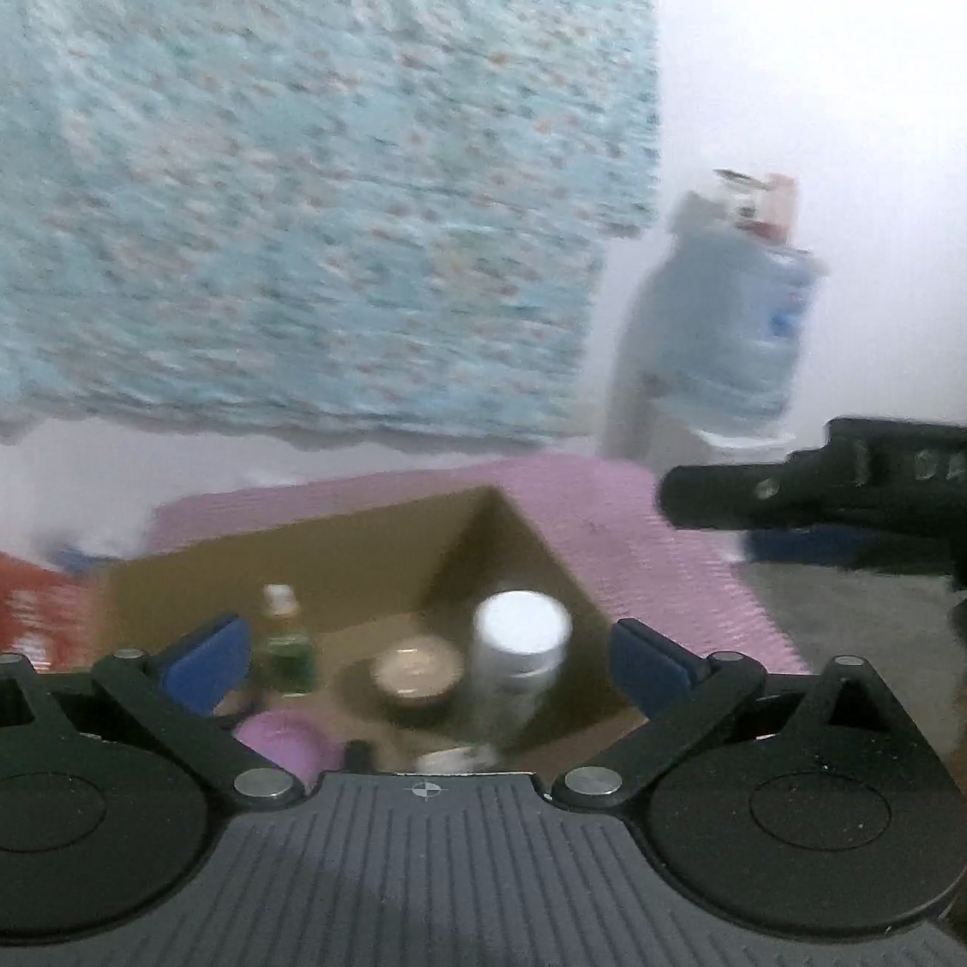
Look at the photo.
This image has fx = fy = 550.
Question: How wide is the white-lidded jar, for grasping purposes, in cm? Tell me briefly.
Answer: Looks like 5.0 cm.

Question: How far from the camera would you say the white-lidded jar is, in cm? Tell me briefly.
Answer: I'd estimate 29.4 cm.

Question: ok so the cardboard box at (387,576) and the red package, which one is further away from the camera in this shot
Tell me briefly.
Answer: The red package is more distant.

